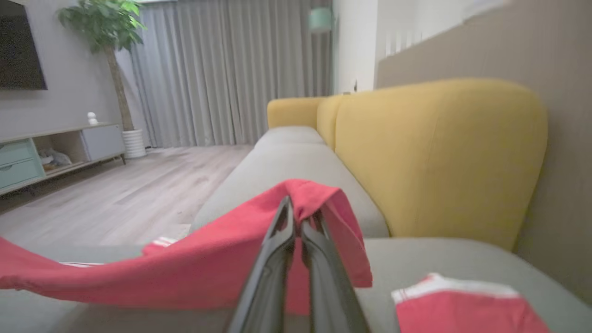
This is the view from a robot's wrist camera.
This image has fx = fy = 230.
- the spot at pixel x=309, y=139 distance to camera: 176.8 cm
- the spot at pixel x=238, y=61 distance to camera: 328.7 cm
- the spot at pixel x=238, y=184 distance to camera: 83.2 cm
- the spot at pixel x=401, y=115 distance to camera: 60.8 cm
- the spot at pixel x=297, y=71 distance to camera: 336.6 cm
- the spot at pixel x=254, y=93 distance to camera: 344.4 cm
